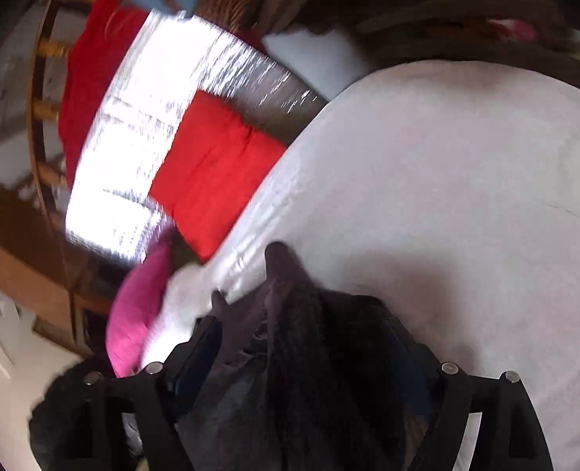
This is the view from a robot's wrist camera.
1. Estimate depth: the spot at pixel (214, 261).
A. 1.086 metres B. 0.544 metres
B
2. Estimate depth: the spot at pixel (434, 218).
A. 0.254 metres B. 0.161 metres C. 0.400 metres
B
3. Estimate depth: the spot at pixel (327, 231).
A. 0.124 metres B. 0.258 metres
B
